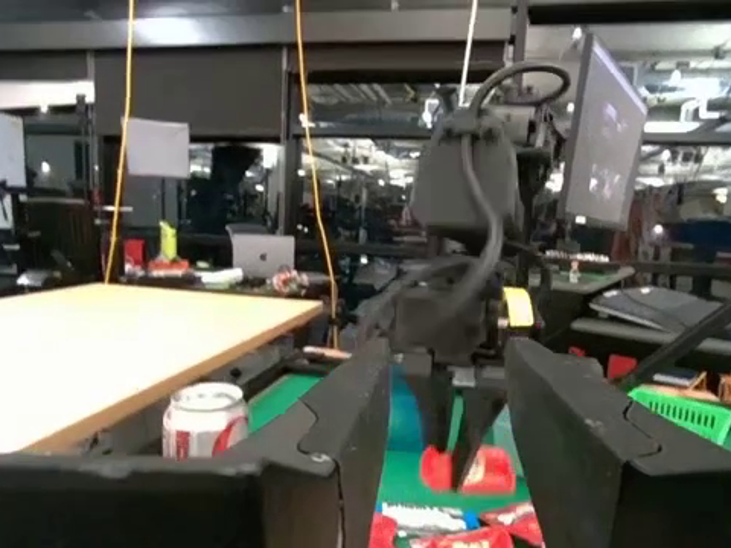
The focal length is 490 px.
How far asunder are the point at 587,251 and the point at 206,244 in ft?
9.026

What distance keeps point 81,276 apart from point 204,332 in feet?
5.951

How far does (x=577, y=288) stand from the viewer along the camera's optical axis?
3.393 ft

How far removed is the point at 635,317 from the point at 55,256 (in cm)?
257.1

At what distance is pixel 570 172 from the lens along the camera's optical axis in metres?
0.954

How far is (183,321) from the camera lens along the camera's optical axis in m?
1.095

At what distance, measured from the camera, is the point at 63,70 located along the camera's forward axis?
139.33 inches

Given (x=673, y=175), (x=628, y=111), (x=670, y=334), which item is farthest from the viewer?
(x=673, y=175)

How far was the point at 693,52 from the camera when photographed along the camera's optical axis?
2760 mm

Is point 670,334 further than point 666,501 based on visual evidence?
Yes

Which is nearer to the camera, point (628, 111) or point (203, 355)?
point (203, 355)

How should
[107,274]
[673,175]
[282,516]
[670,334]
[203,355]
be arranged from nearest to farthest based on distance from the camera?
[282,516], [203,355], [670,334], [107,274], [673,175]

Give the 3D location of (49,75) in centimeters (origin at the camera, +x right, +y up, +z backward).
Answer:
(-222.7, 140.3, -356.1)

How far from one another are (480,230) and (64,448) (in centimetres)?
53.9

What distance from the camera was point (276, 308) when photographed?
1.292 m

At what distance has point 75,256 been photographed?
2.471m

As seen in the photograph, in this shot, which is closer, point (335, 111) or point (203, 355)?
point (203, 355)

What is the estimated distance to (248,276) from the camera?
100.82 inches

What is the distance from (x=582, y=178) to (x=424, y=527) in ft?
2.680

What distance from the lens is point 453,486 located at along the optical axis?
32.0 cm

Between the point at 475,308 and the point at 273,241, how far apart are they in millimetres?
2403

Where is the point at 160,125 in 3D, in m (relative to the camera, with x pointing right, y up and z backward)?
(-1.403, 1.020, -3.446)

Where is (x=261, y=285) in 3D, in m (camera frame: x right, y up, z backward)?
(-0.491, -0.055, -2.361)
